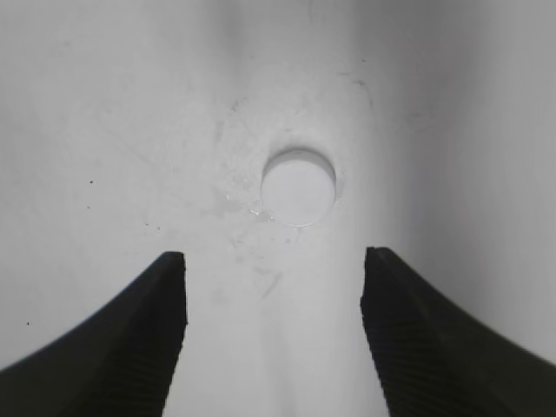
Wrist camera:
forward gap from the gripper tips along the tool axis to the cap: 10.2 centimeters
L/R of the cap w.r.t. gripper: right
